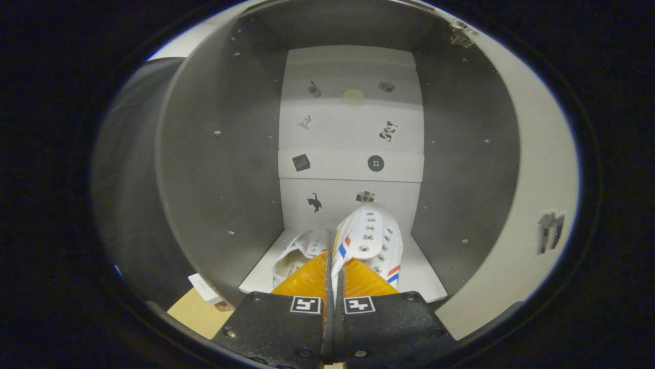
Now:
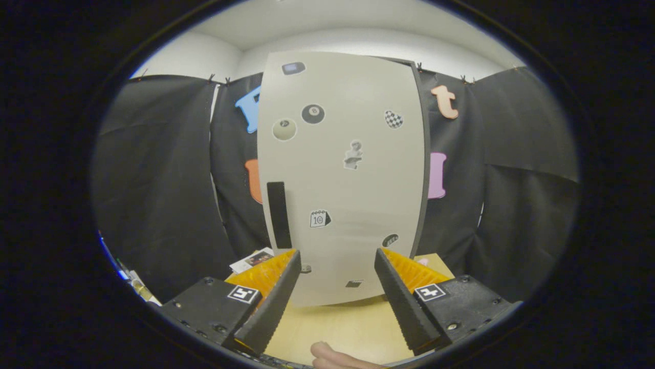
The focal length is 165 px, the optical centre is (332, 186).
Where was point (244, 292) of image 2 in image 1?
on the gripper
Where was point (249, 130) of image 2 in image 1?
hidden
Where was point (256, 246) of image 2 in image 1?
hidden
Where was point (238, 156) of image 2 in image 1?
hidden
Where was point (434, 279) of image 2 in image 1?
on the gripper
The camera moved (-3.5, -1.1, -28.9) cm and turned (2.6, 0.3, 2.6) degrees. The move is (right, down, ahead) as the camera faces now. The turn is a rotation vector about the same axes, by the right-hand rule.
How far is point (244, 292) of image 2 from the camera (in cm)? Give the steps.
Same point in image 1: it moves with the camera, so can't triangulate
Depth by eye ≈ 6.6 cm
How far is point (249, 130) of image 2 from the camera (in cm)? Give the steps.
Same point in image 1: hidden, so can't triangulate
Depth by eye ≈ 84.0 cm
